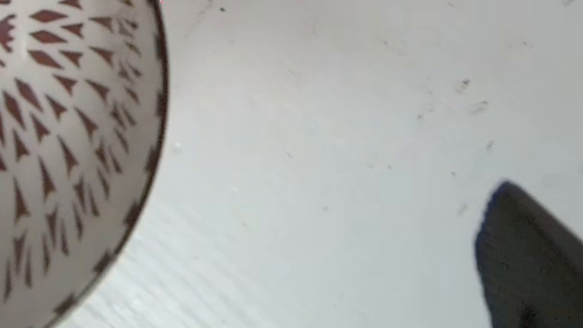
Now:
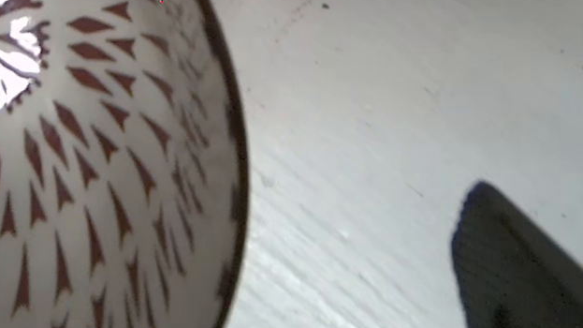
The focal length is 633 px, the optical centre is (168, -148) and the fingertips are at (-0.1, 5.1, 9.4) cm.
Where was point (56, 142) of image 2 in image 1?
[15, 110]
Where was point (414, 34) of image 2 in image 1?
[285, 30]
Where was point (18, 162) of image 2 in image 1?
out of view
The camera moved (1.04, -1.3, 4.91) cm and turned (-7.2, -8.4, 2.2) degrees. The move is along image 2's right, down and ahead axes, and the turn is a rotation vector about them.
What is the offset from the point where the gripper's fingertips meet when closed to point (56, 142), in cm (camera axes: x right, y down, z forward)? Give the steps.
Match in image 1: (15, 110)
Lens distortion: small
Corrected for the turn = (15, 110) rotated by (7.2, 8.4, -2.2) degrees = (123, 20)
Disparity in y = 20 − 142 = -122 px
Pixels from centre = 20 − (-148) = 168 px
Depth = (focal length × move down − pixels from centre × move ahead) / disparity = (633 × (-1.3) − 168 × 4.91) / (-122) = (-822.9 − 824.88) / (-122) = -1647.78 / (-122) = 13.5 cm
Right of the camera ≈ -2.4 cm
Down from the camera ≈ 5.8 cm
From the fingertips = (right, down, depth) − fingertips = (-2.4, 5.8, 13.5) − (-0.1, 5.1, 9.4) = (-2.3, 0.7, 4.1) cm
Between the fingers? no
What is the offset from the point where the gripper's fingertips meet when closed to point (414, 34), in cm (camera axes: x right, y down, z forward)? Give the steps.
Match in image 1: (285, 30)
Lens distortion: small
Corrected for the turn = (285, 30) rotated by (7.2, 8.4, -2.2) degrees = (385, -55)
Disparity in y = -55 − 34 = -89 px
Pixels from centre = -55 − (-148) = 93 px
Depth = (focal length × move down − pixels from centre × move ahead) / disparity = (633 × (-1.3) − 93 × 4.91) / (-89) = (-822.9 − 456.63) / (-89) = -1279.53 / (-89) = 14.4 cm
Right of the camera ≈ 5.6 cm
Down from the camera ≈ 3.9 cm
From the fingertips = (right, down, depth) − fingertips = (5.6, 3.9, 14.4) − (-0.1, 5.1, 9.4) = (5.7, -1.2, 5.0) cm
Between the fingers? no
